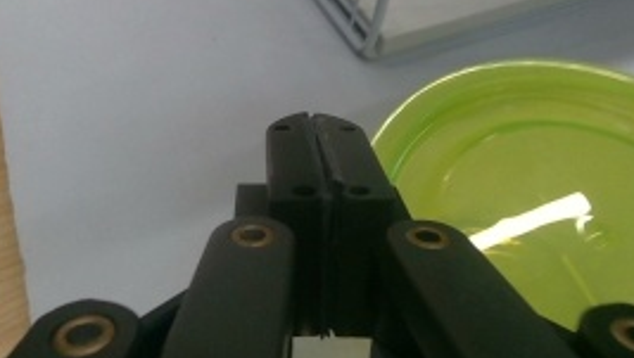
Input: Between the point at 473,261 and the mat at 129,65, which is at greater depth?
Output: the mat at 129,65
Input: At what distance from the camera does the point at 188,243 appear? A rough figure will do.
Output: 171 mm
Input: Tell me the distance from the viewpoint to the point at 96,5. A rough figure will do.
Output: 227 mm
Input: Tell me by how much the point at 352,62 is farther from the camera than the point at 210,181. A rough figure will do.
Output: 40 mm
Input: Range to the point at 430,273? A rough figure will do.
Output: 71 mm
